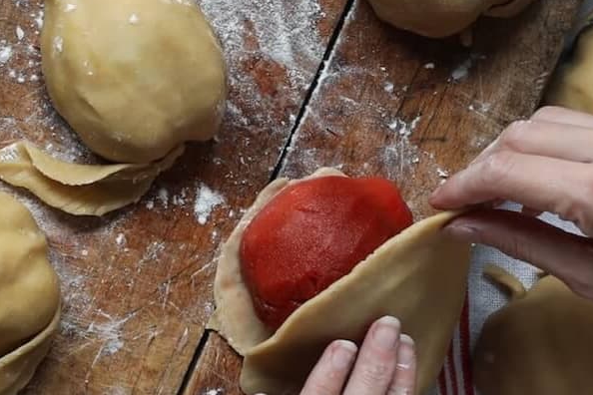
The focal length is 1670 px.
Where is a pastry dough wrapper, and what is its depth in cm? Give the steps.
Position in the image: (348, 304)
Endpoints: (213, 328), (466, 278)
Span in pixels = √((466 - 213)² + (328 - 278)²) = 258 px
Real span ≈ 11.1 cm
Depth = focal length · real span / span in pixels = 1670 · 11.1 / 258 = 71.8 cm
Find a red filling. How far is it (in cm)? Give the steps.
Position in the image: (315, 238)
Endpoints: (248, 286), (393, 185)
Span in pixels = √((393 - 248)² + (286 - 185)²) = 177 px
Real span ≈ 7.6 cm
Depth = focal length · real span / span in pixels = 1670 · 7.6 / 177 = 71.7 cm
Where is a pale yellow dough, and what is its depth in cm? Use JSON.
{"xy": [118, 86], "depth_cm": 69.4}
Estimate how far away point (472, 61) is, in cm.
75.1
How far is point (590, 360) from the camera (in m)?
0.764
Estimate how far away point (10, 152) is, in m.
0.715
